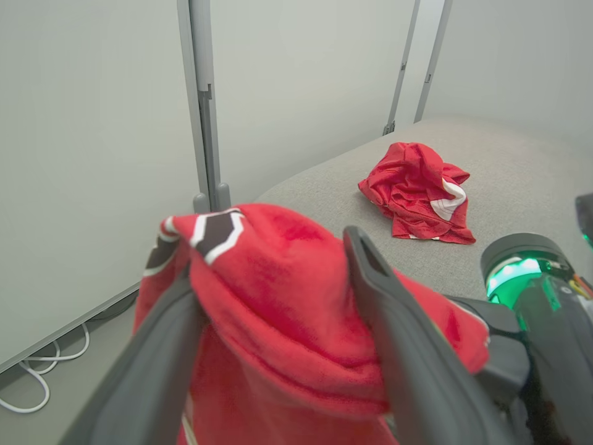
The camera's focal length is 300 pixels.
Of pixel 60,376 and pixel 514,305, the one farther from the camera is pixel 60,376.
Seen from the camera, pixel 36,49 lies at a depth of 16.5 inches.
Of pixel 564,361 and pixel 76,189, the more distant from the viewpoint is pixel 76,189.
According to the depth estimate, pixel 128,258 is 27.2 inches from the camera.
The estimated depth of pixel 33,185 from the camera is 19.2 inches.
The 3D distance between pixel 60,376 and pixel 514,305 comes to 32.3 inches.
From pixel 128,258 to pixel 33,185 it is 10.1 inches.
